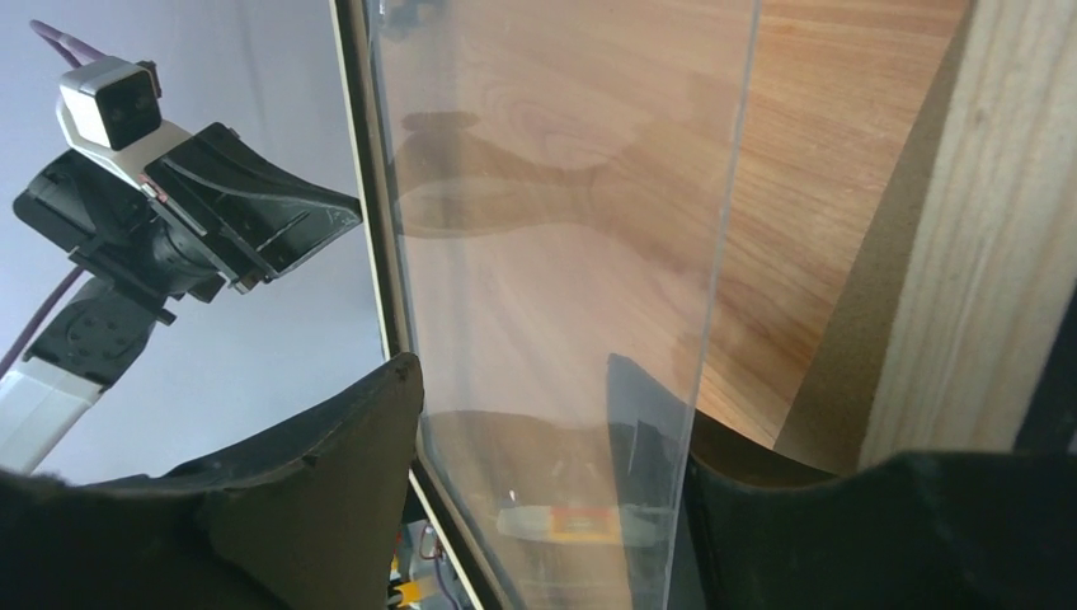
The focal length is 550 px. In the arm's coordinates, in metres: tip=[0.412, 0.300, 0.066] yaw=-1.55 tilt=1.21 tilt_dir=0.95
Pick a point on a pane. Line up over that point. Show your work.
Pane: pixel (563, 101)
Going straight down, the gripper lands at: (657, 340)
Error right in the image ≈ -0.060 m
Error up in the image ≈ 0.073 m
Image right, in the arm's axes = (cos(yaw), sin(yaw)) = (cos(-1.55), sin(-1.55)) = (0.021, -1.000)
Image up, in the arm's axes = (-sin(yaw), cos(yaw)) = (1.000, 0.021)
Move = error right × image right + error up × image up = -0.060 × (0.021, -1.000) + 0.073 × (1.000, 0.021) = (0.072, 0.062) m
Target = tip + move = (0.412, 0.300) + (0.072, 0.062) = (0.484, 0.362) m
Length of the move = √(0.072² + 0.062²) = 0.095 m
Lined up to begin with (within 0.02 m)? 0.095 ≥ 0.02, so no
